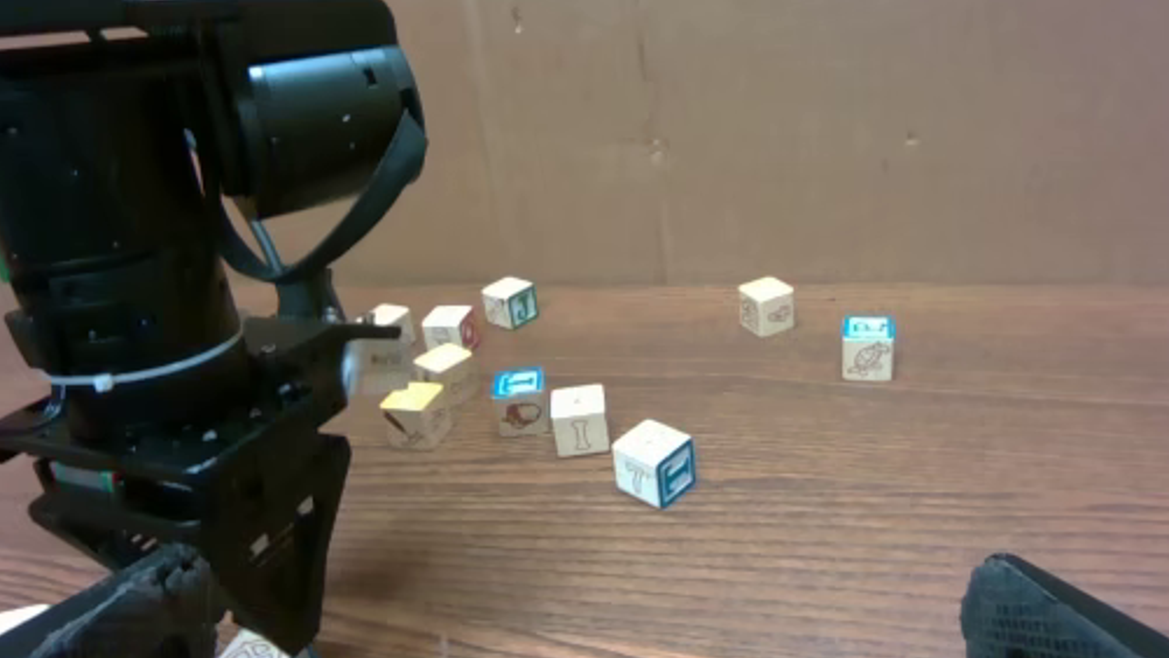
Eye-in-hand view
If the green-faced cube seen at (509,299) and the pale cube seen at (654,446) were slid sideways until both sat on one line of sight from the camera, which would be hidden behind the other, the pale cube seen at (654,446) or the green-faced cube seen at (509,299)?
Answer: The green-faced cube.
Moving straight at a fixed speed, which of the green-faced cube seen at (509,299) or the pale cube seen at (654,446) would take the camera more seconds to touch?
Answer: The green-faced cube.
